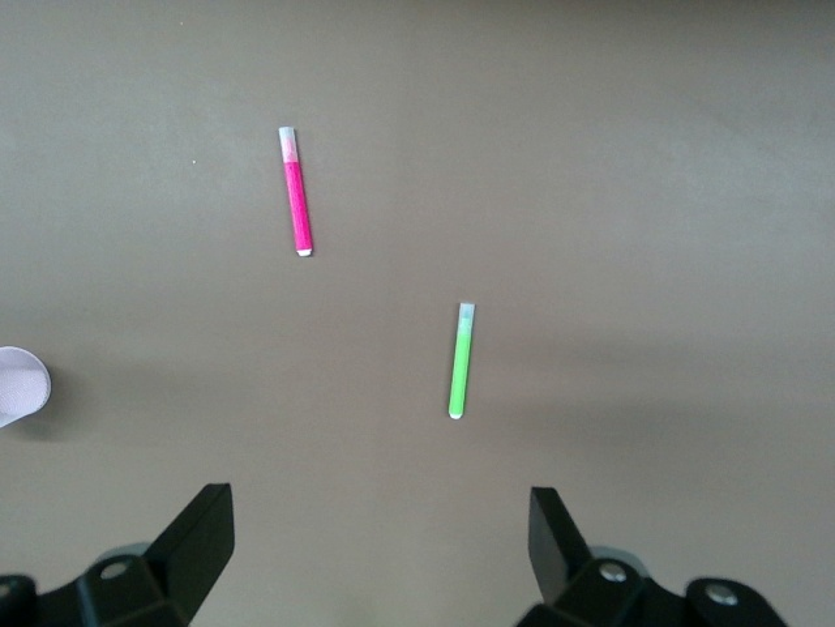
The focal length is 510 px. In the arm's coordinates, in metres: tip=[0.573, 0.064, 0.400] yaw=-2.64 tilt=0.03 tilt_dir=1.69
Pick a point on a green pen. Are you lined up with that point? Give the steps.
Green pen: at (459, 359)
Going straight down, the gripper lands at: (412, 315)
Error right in the image ~ 0.053 m
Error up in the image ~ -0.049 m
Image right, in the arm's axes = (cos(yaw), sin(yaw)) = (cos(-2.64), sin(-2.64)) = (-0.877, -0.481)
Image up, in the arm's axes = (-sin(yaw), cos(yaw)) = (0.481, -0.877)
Move = error right * image right + error up * image up = 0.053 * (-0.877, -0.481) + (-0.049) * (0.481, -0.877) = (-0.070, 0.017) m
New position = tip + move = (0.573, 0.064) + (-0.070, 0.017) = (0.503, 0.081) m
Distance to move = sqrt((-0.070)**2 + 0.017**2) = 0.072 m
Lined up (within 0.02 m)? 0.072 >= 0.02, so no
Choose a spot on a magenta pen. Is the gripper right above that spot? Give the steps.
Magenta pen: at (295, 192)
Going straight down, the gripper lands at: (412, 315)
Error right in the image ~ -0.122 m
Error up in the image ~ 0.134 m
Image right, in the arm's axes = (cos(yaw), sin(yaw)) = (cos(-2.64), sin(-2.64)) = (-0.877, -0.481)
Image up, in the arm's axes = (-sin(yaw), cos(yaw)) = (0.481, -0.877)
Move = error right * image right + error up * image up = -0.122 * (-0.877, -0.481) + 0.134 * (0.481, -0.877) = (0.171, -0.059) m
New position = tip + move = (0.573, 0.064) + (0.171, -0.059) = (0.744, 0.005) m
Distance to move = sqrt(0.171**2 + (-0.059)**2) = 0.181 m
Lined up (within 0.02 m)? 0.181 >= 0.02, so no
